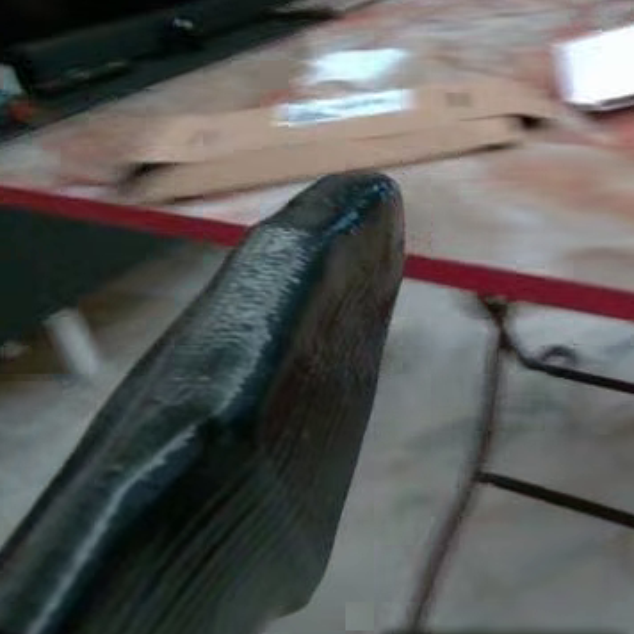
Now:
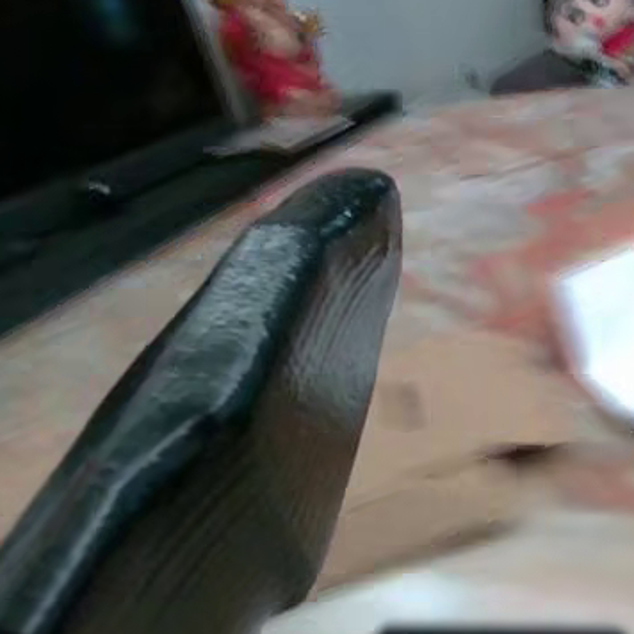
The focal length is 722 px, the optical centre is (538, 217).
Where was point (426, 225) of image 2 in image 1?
[466, 37]
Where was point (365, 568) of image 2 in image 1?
[429, 153]
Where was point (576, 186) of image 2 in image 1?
[586, 22]
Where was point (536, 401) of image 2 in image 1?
[535, 104]
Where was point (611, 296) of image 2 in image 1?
[591, 55]
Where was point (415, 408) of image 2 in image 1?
[459, 102]
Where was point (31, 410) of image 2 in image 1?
[198, 106]
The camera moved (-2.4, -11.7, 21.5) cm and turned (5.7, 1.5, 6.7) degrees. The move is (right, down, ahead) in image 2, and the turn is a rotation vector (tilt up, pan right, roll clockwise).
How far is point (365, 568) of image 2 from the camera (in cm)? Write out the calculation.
In image 1: (429, 153)
Lens distortion: small
Without the rotation = (429, 153) rotated by (-5.7, -1.5, -6.7) degrees = (407, 239)
Parallax in y = 239 - 568 = -329 px
Pixels from centre = 239 - 217 = 22 px
Depth = (focal length * move down - pixels from centre * move ahead) / parallax = (722 * (-11.7) - 22 * 21.5) / (-329) = (-8447.4 - 473) / (-329) = -8920.4 / (-329) = 27.1 cm
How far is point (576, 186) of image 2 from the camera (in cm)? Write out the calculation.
In image 1: (586, 22)
Lens distortion: small
Without the rotation = (586, 22) rotated by (-5.7, -1.5, -6.7) degrees = (548, 94)
Parallax in y = 94 - 186 = -92 px
Pixels from centre = 94 - 217 = -123 px
Depth = (focal length * move down - pixels from centre * move ahead) / parallax = (722 * (-11.7) - (-123) * 21.5) / (-92) = (-8447.4 - (-2644.5)) / (-92) = -5802.9 / (-92) = 63.1 cm
